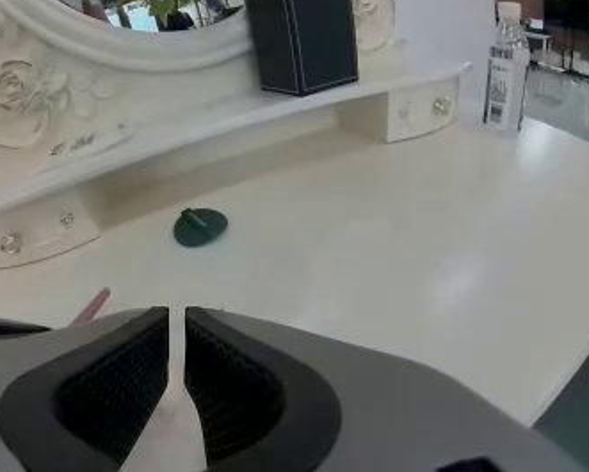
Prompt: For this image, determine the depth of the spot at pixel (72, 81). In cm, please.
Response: Close to 20.7 cm.

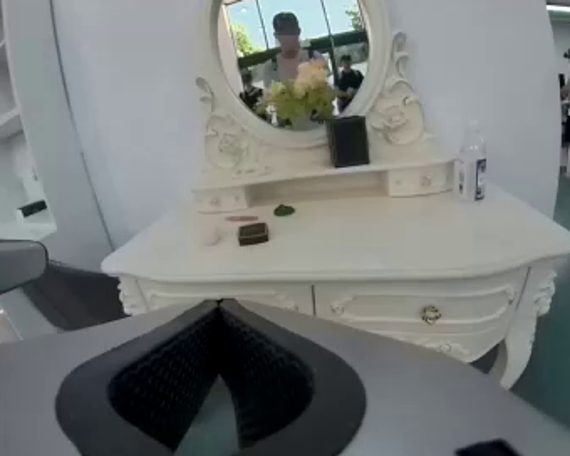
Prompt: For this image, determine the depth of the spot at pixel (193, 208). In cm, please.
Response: Close to 78.6 cm.

